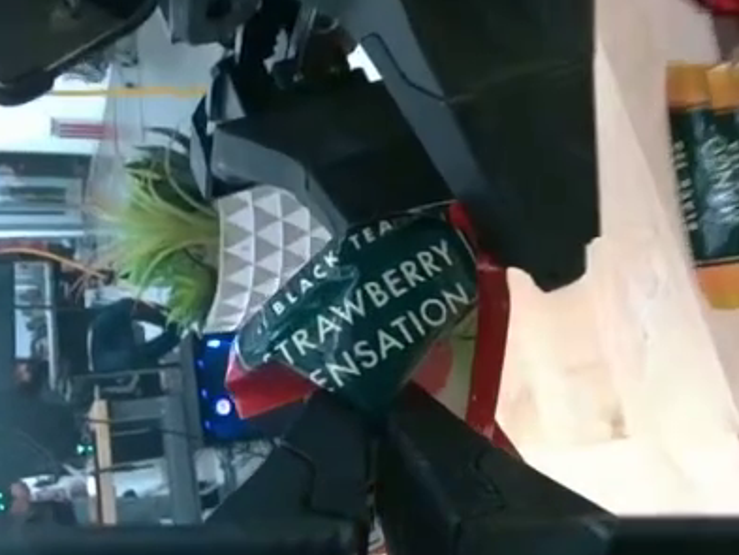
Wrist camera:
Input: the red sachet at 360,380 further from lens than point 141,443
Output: nope
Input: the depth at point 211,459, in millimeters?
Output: 2752 millimeters
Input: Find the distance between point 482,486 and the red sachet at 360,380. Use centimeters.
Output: 3 centimeters
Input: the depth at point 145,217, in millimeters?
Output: 339 millimeters
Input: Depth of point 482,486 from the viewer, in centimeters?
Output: 7 centimeters
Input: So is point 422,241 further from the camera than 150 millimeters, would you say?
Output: nope
